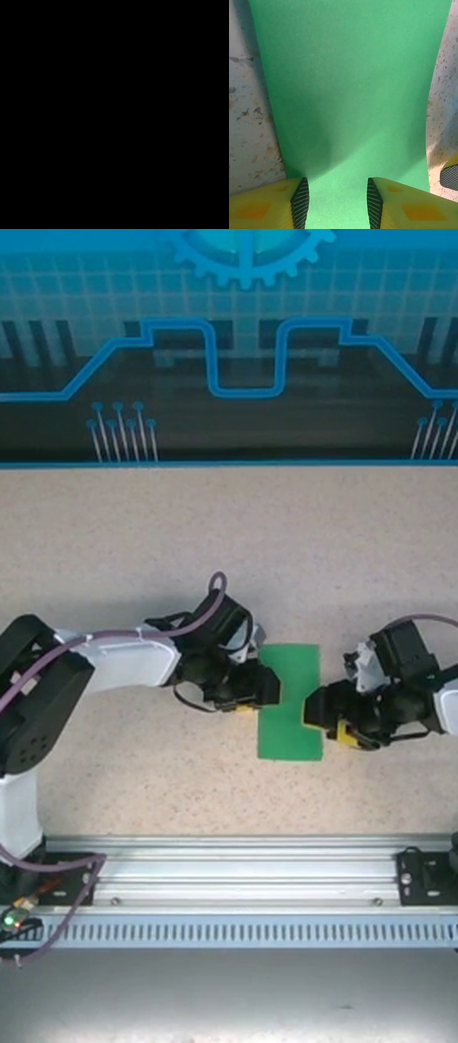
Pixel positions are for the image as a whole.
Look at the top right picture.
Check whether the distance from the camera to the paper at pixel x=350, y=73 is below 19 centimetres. Yes
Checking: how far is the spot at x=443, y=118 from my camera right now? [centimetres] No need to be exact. Close to 16 centimetres.
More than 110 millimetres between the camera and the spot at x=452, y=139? Yes
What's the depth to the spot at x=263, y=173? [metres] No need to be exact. The spot at x=263, y=173 sits about 0.08 metres away.
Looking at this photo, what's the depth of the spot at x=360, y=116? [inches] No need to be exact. Roughly 4 inches.
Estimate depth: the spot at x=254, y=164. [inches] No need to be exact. The spot at x=254, y=164 sits about 3 inches away.
